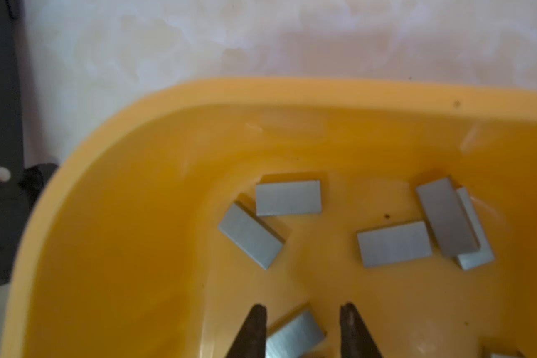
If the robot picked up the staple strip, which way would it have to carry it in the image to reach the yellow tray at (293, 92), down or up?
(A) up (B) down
A
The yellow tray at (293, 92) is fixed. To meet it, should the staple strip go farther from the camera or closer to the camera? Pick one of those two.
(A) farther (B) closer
B
